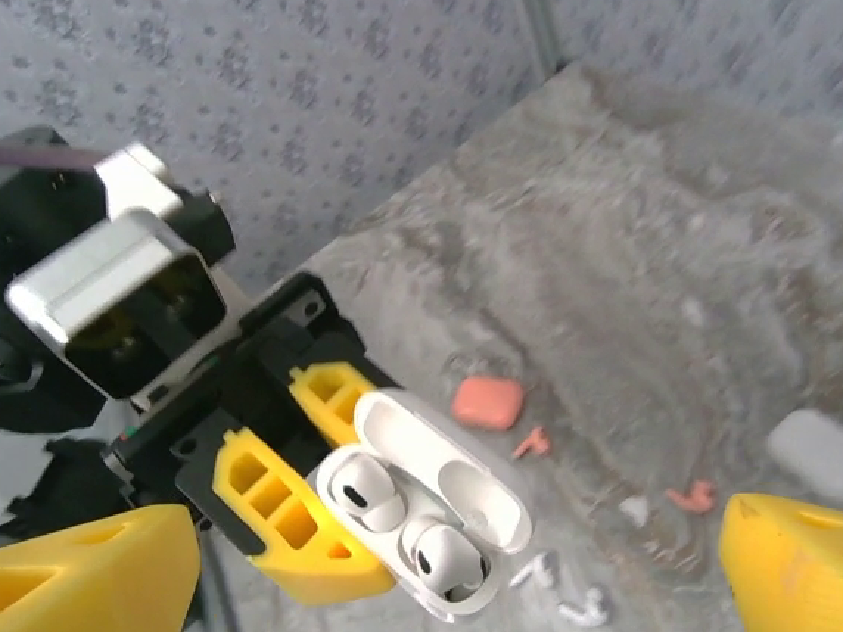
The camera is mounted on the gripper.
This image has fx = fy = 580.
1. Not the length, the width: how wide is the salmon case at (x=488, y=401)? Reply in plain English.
I'd estimate 5.9 centimeters.
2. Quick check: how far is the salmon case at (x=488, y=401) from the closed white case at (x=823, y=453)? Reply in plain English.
~23.9 centimeters
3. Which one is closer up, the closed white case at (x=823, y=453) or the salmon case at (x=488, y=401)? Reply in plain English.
It looks like the closed white case is nearer.
